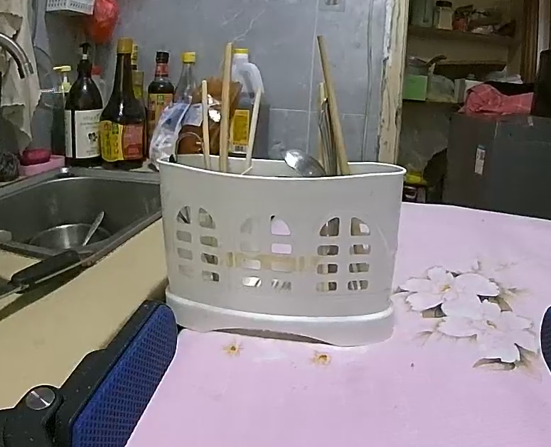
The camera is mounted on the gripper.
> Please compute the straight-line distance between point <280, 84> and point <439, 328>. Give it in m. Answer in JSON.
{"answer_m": 0.759}
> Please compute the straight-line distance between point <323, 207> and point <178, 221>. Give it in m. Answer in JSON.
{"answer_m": 0.110}
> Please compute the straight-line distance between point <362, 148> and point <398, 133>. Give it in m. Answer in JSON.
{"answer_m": 0.093}
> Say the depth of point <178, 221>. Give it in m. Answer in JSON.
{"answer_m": 0.323}
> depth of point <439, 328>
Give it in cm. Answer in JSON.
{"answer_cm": 32.4}
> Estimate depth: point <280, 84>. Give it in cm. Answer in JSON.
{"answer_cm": 95.8}
